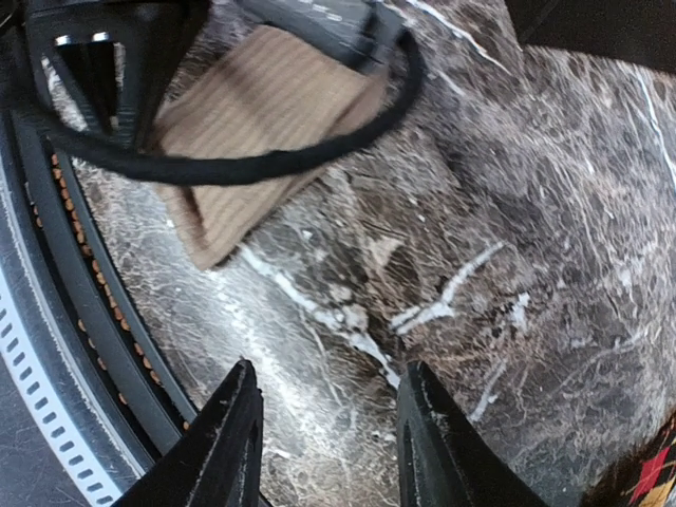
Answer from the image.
Hey, is the bare marble near column 327, row 444 within 20 centimetres of your fingertips right now? (Y/N)

Y

What left-right shift would put the TCP in line with the tan sock near column 254, row 137 in centimeters? Roughly is fine.

4 centimetres left

Robot, how far forward along the tool axis is the tan sock near column 254, row 137 from your fingertips in centimeters? Roughly is fine.

12 centimetres

